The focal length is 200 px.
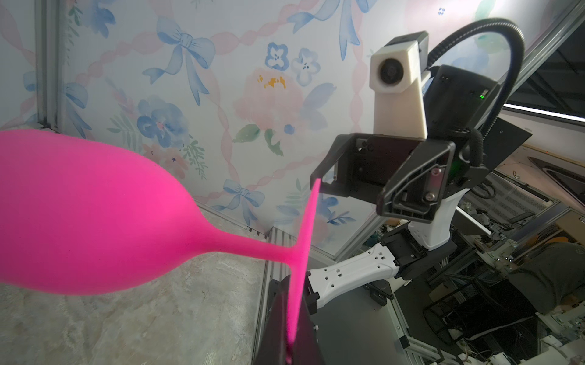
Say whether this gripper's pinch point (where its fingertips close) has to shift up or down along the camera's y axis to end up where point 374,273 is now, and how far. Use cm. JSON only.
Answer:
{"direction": "down", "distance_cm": 12.1}

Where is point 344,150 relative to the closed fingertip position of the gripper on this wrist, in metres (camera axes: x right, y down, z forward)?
(0.058, -0.086, 0.111)

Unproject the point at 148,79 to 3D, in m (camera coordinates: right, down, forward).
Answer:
(-0.373, -0.271, 0.548)

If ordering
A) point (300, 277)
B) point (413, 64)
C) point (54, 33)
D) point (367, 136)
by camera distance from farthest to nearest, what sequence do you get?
point (54, 33), point (367, 136), point (413, 64), point (300, 277)

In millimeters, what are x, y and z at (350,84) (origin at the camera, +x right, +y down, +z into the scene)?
(162, -248, 527)

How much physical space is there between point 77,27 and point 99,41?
50 mm

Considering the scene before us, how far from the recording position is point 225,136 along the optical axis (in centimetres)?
61.1

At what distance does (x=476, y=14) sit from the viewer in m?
0.458

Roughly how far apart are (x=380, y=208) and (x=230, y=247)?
4.14 inches

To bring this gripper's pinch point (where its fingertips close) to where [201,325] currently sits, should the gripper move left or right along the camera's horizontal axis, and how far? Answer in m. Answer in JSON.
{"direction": "left", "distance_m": 0.174}

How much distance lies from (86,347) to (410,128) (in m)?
0.520

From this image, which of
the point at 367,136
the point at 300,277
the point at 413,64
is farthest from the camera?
the point at 367,136

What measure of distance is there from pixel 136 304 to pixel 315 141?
538 mm

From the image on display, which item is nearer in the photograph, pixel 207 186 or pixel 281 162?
pixel 281 162

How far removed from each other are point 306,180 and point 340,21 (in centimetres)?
39.3

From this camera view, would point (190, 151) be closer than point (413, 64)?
No

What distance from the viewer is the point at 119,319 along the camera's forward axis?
35.5 centimetres

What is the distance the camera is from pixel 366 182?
22.3 centimetres

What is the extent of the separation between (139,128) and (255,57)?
40.0 cm

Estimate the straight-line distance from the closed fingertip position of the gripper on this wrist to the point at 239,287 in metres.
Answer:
0.477

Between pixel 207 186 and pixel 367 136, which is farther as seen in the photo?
pixel 207 186

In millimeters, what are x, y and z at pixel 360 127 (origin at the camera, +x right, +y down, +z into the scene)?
(206, -158, 576)

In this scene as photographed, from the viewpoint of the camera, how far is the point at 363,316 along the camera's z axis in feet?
2.195

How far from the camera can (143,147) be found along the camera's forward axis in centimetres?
63.7

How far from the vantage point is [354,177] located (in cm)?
23.3

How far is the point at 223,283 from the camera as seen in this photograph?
503 mm

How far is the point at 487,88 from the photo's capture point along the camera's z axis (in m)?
0.202
